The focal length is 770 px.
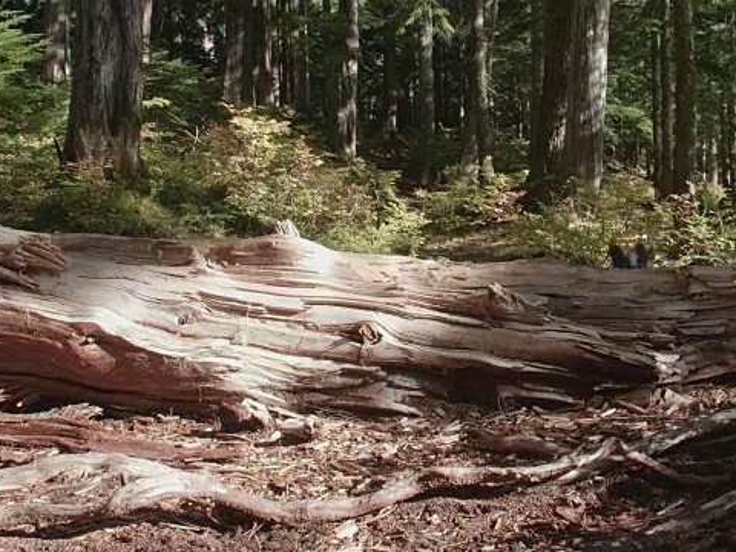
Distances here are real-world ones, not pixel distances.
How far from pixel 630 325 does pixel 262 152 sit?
21.0ft

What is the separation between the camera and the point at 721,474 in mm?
3742

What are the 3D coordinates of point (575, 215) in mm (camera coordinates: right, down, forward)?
(2412, -703, 8872)

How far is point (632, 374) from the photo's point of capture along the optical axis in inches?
199

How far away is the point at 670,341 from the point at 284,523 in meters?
2.92

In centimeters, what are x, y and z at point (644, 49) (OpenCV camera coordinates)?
(910, -744, 2505)

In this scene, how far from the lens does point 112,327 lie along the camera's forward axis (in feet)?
16.6

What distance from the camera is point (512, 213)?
1118 centimetres

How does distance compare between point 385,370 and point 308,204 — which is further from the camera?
point 308,204

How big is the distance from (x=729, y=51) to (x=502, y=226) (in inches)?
705

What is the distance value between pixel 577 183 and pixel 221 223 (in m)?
4.49

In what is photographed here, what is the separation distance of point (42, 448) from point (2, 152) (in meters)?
7.25

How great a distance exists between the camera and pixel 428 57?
21.5 meters

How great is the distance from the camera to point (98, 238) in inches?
224

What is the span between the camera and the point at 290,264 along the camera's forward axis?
222 inches

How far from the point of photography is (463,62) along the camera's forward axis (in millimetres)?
32157

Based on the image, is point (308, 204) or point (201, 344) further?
point (308, 204)

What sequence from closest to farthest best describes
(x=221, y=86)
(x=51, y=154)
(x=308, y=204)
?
(x=308, y=204) → (x=51, y=154) → (x=221, y=86)

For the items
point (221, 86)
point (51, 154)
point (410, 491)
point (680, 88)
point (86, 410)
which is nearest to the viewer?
point (410, 491)

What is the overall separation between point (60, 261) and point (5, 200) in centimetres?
462

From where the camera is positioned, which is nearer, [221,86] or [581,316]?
[581,316]

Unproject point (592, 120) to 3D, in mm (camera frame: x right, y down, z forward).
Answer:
(2938, -2035, 9987)

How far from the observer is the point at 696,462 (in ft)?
12.8
